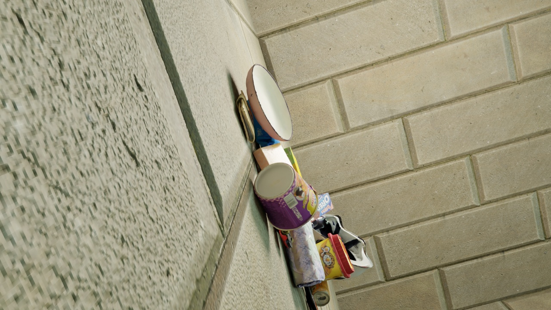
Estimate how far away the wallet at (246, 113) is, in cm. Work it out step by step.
Edges: (239, 93), (253, 142)
Real size ~ 11.0 cm
Apparent size = sqrt((253 - 239)**2 + (142 - 93)**2) = 51 px
Focal length ~ 390 px
Depth = focal length * real size / apparent size = 390 * 11.0 / 51 = 84.1 cm
